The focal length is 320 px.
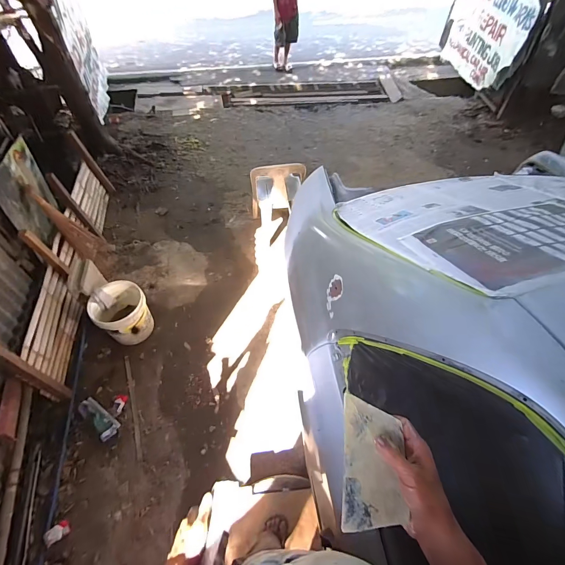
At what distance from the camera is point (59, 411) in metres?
1.79

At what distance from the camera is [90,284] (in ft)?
6.28

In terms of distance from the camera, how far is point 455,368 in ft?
2.06

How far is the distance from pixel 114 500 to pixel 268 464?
767 millimetres

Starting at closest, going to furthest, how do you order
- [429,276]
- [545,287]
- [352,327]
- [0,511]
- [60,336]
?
1. [545,287]
2. [429,276]
3. [352,327]
4. [0,511]
5. [60,336]

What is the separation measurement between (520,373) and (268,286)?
187.7cm

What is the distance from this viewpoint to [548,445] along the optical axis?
0.48 meters

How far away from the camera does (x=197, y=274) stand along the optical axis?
7.932ft

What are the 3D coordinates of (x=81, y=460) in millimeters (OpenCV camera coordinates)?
(-1056, 936, 1677)

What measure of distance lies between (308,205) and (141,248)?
5.617 ft

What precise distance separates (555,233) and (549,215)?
0.14m

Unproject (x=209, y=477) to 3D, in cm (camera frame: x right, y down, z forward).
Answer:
(-37.0, 99.3, 162.8)

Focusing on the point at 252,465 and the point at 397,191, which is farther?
the point at 252,465

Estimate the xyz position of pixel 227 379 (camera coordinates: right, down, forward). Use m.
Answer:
(-0.333, 0.589, 1.935)

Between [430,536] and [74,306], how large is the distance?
230.2 centimetres

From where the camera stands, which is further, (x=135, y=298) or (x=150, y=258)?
(x=150, y=258)

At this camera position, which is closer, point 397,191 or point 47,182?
point 397,191

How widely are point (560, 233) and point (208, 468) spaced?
1.75 metres

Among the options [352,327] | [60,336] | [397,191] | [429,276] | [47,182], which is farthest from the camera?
[47,182]

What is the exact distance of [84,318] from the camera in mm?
2114

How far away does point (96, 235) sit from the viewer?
249.9 centimetres

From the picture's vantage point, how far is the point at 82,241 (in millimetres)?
2247

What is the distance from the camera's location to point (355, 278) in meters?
0.93
